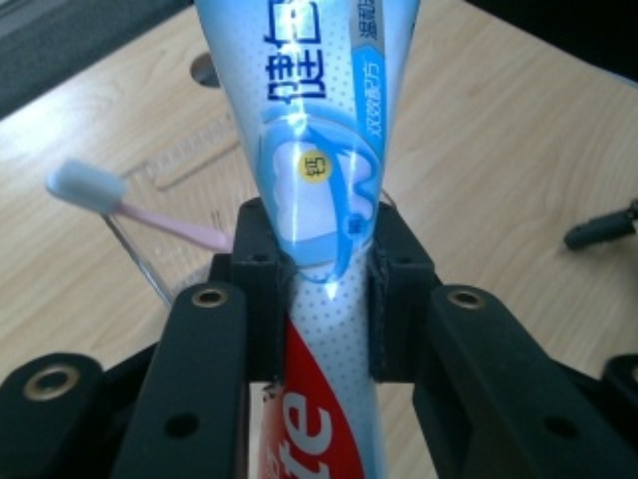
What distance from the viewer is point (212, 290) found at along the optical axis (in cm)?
7.6

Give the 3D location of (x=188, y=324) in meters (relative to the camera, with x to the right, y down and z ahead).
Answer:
(-0.021, 0.013, 0.067)

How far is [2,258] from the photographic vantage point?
0.28 m

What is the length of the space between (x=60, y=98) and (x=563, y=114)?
437 mm

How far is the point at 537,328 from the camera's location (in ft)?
0.98

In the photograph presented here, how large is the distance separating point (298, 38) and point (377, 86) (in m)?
0.02

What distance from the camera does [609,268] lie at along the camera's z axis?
0.33 metres

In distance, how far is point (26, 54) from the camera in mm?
1197

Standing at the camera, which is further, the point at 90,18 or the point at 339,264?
the point at 90,18

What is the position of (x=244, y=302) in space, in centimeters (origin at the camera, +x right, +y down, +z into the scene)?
(-1.3, 1.1, 7.3)

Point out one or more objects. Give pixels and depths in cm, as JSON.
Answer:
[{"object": "toothpaste tube", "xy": [314, 158], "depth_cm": 8.4}]

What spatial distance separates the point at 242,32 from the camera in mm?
84

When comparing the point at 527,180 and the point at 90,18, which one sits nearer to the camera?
the point at 527,180

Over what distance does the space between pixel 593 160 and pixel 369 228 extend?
36.2 cm

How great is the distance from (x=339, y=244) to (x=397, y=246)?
11 millimetres

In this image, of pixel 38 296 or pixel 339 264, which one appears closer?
pixel 339 264

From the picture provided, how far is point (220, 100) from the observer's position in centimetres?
36.8

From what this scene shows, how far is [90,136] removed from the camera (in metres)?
0.34
